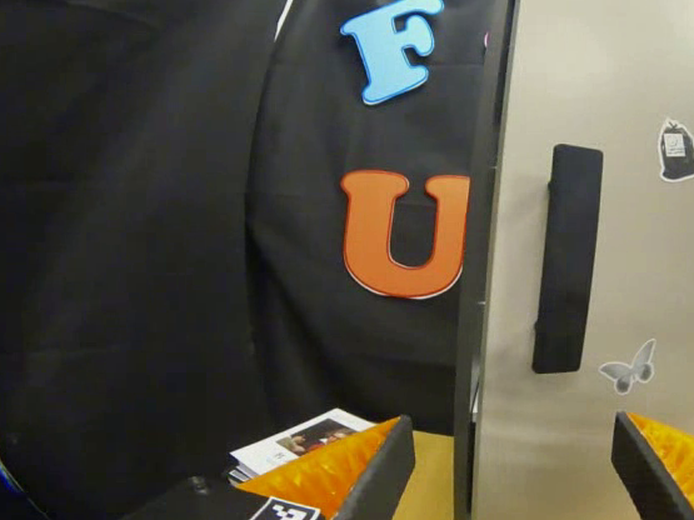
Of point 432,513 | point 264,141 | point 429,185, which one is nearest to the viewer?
point 432,513

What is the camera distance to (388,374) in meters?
0.833

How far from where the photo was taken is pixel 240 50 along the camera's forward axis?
80.7 centimetres

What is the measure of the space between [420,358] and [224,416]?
52.3 cm

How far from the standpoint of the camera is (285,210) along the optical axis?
0.905 m

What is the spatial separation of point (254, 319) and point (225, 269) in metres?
0.153

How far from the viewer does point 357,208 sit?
84.4cm

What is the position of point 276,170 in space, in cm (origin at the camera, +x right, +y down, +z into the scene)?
(-17.5, -22.4, 90.8)

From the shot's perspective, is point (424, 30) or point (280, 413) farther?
point (280, 413)

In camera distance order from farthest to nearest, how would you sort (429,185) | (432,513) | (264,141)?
(264,141) → (429,185) → (432,513)

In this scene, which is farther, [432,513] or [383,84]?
[383,84]

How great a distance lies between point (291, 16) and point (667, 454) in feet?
3.820

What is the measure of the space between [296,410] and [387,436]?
0.930 m

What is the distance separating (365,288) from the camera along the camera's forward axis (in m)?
0.841

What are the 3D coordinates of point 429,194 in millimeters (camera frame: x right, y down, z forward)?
(161, -148, 776)

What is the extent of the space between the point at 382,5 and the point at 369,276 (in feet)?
2.476

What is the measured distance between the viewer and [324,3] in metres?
0.888

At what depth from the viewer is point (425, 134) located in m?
0.788

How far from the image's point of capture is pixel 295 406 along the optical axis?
97.9 centimetres

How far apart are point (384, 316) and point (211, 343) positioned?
41.0 cm

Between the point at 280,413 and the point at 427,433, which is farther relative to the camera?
the point at 280,413

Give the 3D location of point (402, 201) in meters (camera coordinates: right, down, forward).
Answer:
(0.109, -0.133, 0.803)

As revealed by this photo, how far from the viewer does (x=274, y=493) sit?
100 mm
